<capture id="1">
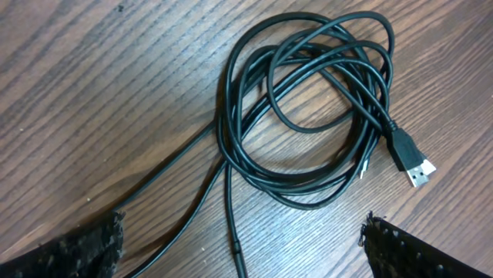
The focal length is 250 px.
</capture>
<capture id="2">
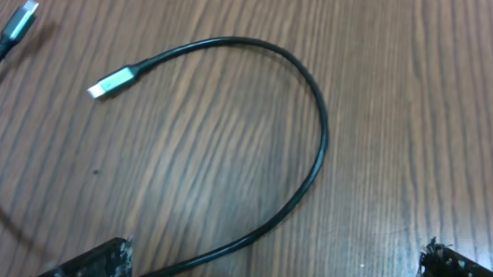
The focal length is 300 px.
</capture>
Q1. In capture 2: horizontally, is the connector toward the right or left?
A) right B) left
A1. B

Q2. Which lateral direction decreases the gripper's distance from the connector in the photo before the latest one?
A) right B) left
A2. A

